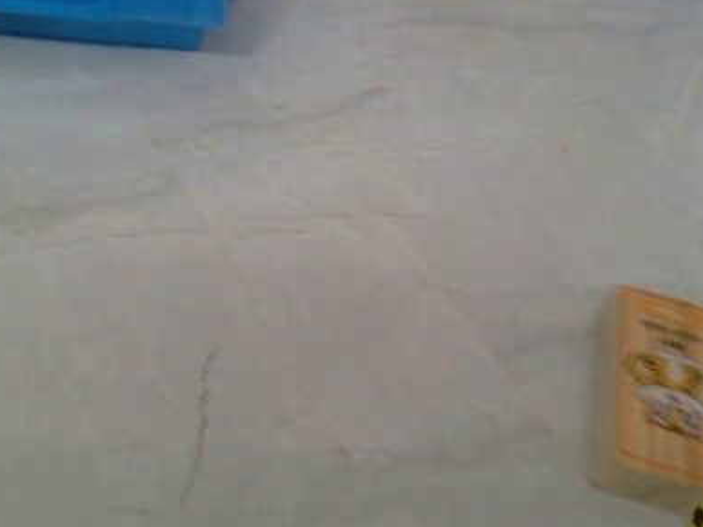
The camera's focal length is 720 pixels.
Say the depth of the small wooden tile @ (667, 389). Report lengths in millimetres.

Depth: 189 millimetres.

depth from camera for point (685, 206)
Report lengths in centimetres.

Estimated at 26.2 centimetres.

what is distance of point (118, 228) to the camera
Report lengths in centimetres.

22.0 centimetres from the camera.

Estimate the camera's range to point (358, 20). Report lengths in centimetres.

Point (358, 20) sits about 31.7 centimetres away.

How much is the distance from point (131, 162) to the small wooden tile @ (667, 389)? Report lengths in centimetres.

I'd say 17.8 centimetres.

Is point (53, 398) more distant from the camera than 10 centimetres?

yep

